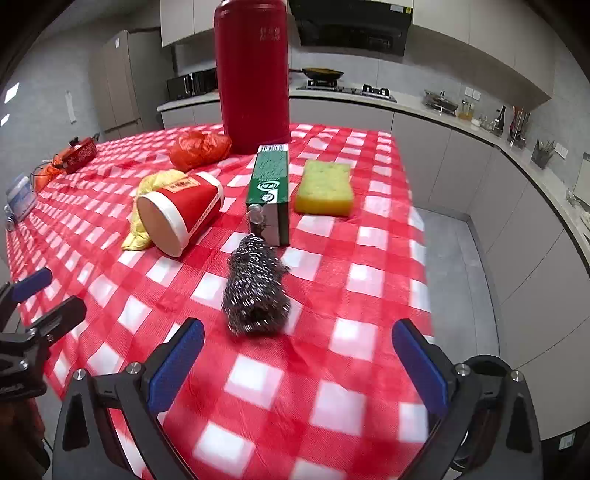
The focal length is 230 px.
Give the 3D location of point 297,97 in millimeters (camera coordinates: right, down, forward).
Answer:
(0, -1124, 1341)

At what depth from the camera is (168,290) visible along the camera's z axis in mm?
183

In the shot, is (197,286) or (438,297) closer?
(197,286)

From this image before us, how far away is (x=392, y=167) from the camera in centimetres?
34.1

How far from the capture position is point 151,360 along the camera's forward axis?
6.8 centimetres

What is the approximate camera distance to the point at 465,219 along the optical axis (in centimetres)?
156.6

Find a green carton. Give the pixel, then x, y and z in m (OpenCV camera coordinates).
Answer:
(269, 192), at (-0.024, -0.054, 0.190)

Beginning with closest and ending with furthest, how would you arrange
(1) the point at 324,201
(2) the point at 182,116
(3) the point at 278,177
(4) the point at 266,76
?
(3) the point at 278,177, (1) the point at 324,201, (4) the point at 266,76, (2) the point at 182,116

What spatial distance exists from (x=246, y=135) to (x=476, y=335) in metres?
1.456

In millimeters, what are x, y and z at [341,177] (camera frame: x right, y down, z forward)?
(56, -97, 268)

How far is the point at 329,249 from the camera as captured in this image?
0.705 feet

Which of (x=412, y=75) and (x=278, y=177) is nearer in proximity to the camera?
(x=278, y=177)

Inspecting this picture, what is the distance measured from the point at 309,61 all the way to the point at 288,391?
2237mm

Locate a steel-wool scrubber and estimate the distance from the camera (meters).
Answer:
(256,288), 0.141 meters

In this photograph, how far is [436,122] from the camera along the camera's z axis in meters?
1.154

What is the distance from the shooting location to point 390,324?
0.162 metres

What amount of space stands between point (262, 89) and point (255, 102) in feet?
0.085

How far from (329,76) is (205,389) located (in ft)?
6.312

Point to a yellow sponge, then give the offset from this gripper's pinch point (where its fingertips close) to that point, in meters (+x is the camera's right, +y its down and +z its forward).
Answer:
(325, 188), offset (0.031, -0.111, 0.118)

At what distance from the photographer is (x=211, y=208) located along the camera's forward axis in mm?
222
